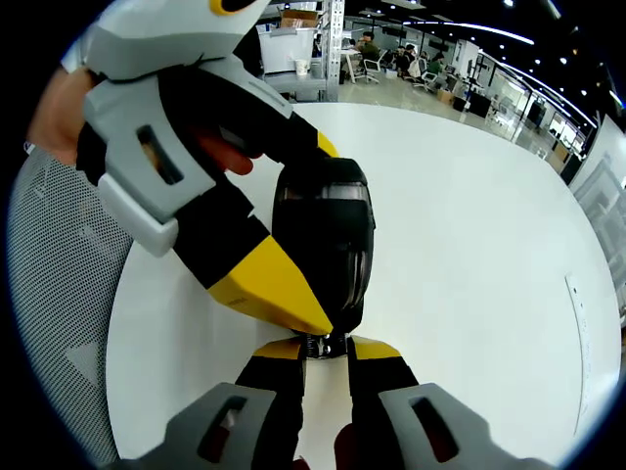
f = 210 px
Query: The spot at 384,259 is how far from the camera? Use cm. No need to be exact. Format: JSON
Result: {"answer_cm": 16}
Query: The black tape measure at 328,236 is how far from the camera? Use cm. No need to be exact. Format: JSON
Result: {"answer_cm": 8}
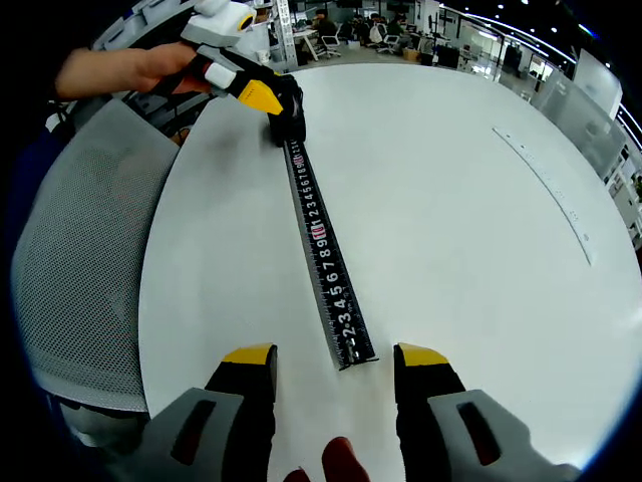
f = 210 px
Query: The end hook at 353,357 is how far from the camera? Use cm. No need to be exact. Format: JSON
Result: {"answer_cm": 12}
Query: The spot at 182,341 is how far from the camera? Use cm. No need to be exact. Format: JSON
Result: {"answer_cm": 14}
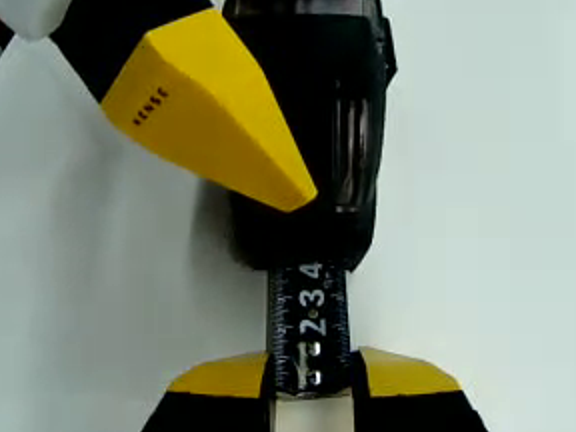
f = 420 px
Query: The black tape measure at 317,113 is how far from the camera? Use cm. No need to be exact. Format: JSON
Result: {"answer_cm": 10}
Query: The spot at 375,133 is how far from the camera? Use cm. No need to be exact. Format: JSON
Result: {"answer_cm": 10}
